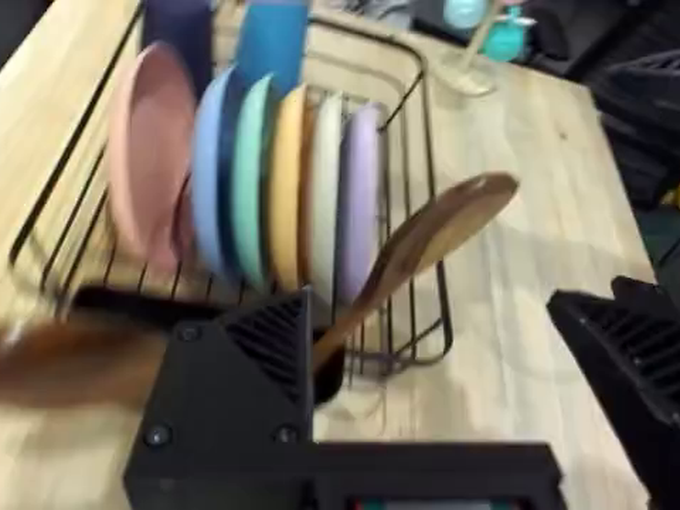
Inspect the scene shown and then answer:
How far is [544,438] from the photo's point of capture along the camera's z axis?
1.508ft

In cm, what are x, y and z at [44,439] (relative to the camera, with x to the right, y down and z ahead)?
(-20.4, 12.7, 34.4)

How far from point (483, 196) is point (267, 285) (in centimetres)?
19.9

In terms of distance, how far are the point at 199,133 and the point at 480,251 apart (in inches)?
13.67

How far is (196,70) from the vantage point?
0.44 metres

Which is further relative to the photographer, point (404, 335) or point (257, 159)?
point (404, 335)

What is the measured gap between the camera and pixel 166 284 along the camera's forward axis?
0.44 metres

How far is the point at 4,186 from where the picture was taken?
445 mm

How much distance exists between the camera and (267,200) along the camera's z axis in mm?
350

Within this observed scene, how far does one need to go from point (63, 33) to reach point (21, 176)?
22.4 cm

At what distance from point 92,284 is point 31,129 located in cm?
29.4

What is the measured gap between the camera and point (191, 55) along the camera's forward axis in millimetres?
428

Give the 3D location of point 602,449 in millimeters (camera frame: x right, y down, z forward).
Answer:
(234, 174, 471)

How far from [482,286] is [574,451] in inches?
6.71

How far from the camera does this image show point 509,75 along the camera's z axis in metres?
0.82

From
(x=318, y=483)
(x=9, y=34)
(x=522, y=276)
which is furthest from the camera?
(x=9, y=34)

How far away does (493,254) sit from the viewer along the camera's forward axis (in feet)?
1.88

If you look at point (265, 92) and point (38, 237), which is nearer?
point (265, 92)

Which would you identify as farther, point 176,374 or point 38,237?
point 38,237

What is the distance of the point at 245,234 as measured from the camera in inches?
13.83

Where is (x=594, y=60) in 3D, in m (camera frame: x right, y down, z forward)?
(0.712, -0.546, 1.490)

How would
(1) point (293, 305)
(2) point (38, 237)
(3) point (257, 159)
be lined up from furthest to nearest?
(2) point (38, 237) → (3) point (257, 159) → (1) point (293, 305)
